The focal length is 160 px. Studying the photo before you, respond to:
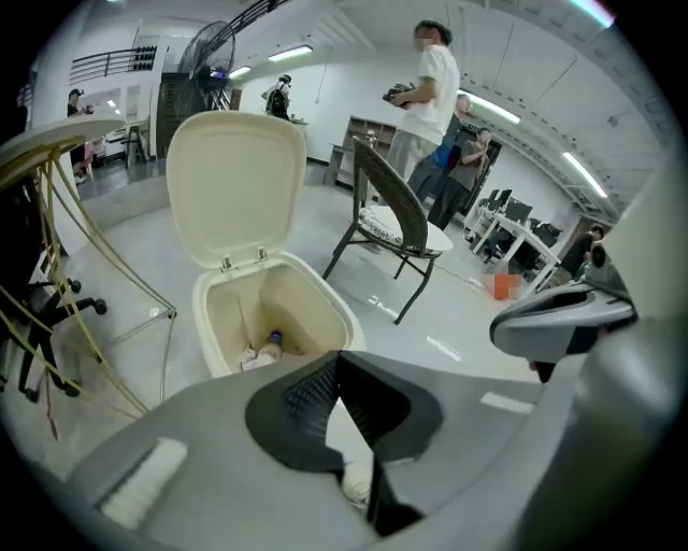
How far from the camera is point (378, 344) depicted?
0.67 m

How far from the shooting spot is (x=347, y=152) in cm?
235.6

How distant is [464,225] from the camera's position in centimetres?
359.8

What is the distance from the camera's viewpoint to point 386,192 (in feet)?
1.54

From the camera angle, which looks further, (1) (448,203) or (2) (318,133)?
(2) (318,133)

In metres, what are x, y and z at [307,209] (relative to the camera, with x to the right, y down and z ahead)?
(-0.342, -0.645, 1.627)

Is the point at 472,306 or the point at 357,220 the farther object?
the point at 472,306

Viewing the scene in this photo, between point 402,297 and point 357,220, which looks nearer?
point 357,220

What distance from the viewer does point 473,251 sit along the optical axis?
225.8cm

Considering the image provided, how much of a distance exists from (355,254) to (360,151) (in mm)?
752

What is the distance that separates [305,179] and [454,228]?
3.21m

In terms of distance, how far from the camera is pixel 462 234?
3.00 metres

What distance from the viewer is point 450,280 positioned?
1.30 m

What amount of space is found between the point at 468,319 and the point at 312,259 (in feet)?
3.84

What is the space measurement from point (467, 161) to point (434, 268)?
1307 mm

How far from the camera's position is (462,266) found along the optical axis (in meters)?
1.63

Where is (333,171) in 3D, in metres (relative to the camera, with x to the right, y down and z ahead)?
(-0.119, -1.768, 2.627)

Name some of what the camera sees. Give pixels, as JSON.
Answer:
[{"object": "wicker chair", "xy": [392, 216]}]
